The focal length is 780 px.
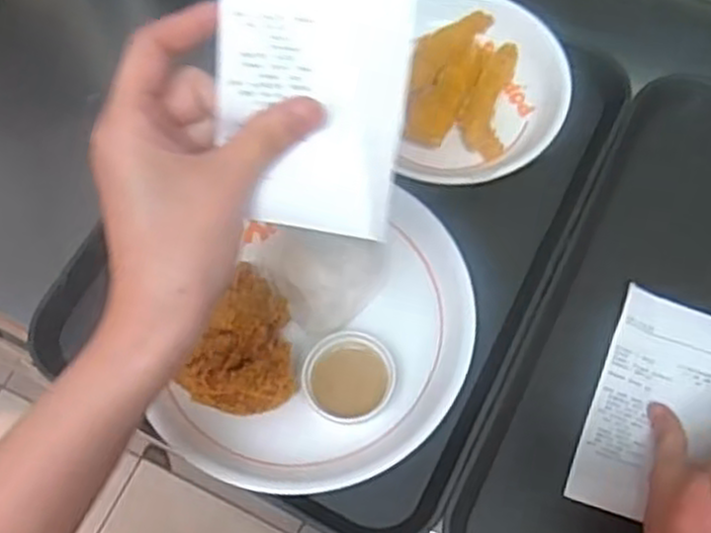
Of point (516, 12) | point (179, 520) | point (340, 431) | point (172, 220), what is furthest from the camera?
point (179, 520)

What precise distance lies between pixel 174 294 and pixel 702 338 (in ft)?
1.216

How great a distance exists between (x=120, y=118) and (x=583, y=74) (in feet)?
1.354

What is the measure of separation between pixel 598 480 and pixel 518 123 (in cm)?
26.2

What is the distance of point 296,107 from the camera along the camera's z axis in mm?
306

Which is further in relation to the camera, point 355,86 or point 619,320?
point 619,320

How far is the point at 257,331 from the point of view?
1.575 feet

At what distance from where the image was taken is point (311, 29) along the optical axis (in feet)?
1.013

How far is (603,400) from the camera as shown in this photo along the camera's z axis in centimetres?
50.2

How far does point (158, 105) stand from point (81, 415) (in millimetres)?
125

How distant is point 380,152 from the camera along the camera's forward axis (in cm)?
31.3

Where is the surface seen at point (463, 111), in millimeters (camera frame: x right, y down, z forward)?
(79, -114, 573)

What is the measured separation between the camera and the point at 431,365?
509 millimetres

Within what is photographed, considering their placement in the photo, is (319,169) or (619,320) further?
(619,320)

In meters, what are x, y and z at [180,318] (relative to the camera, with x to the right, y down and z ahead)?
(-0.067, 0.020, 0.300)

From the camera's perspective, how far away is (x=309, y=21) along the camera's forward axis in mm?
308

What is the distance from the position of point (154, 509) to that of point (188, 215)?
113.6 centimetres

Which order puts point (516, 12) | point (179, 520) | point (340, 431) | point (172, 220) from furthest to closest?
point (179, 520), point (516, 12), point (340, 431), point (172, 220)

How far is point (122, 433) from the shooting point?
30.3cm

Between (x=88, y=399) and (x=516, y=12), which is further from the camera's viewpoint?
(x=516, y=12)

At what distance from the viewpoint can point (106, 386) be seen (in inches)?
11.72

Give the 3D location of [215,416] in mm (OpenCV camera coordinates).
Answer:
(-90, 96, 500)

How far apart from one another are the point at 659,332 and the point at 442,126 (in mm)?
207
